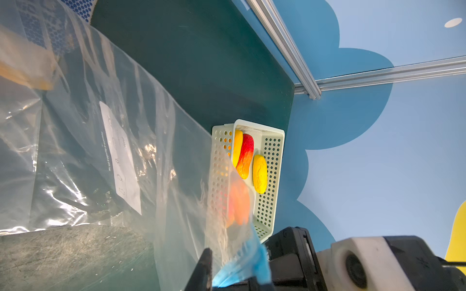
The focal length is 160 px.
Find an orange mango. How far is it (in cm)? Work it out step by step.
Location: (245, 159)
Opposite edges: (240, 176), (250, 135)
Span in pixels = sqrt((250 - 240)^2 + (176 - 135)^2) = 42 px
Physical span: about 10.8 cm
Distance from the camera = focal length * physical span / span in pixels = 160 * 10.8 / 42 = 41.1 cm
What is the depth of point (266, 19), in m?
0.369
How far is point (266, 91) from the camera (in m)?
0.542
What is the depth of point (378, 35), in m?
0.421
